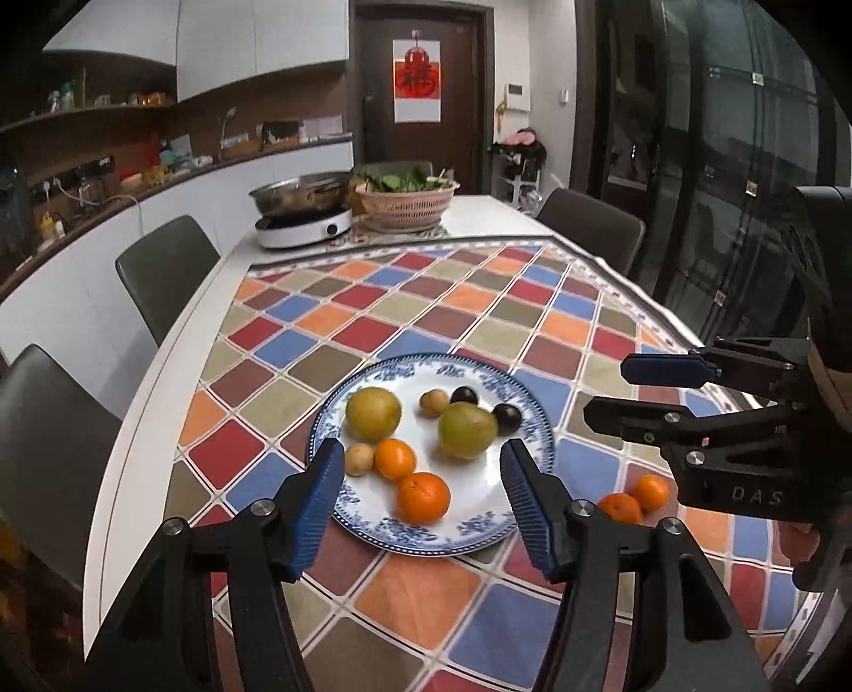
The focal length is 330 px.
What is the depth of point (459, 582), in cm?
19.2
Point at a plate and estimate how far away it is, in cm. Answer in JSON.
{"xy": [480, 517], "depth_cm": 22.3}
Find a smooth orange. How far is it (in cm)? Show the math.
Pixel: (421, 493)
Opposite edges: (396, 498), (450, 498)
Size in the image = 450 - 396 = 54 px
True size ≈ 3.8 cm
Distance = focal length * true size / size in the image = 330 * 3.8 / 54 = 23.2 cm
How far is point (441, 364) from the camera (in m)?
0.353
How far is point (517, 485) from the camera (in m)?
0.100
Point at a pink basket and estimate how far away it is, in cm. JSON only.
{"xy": [392, 209], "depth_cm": 67.0}
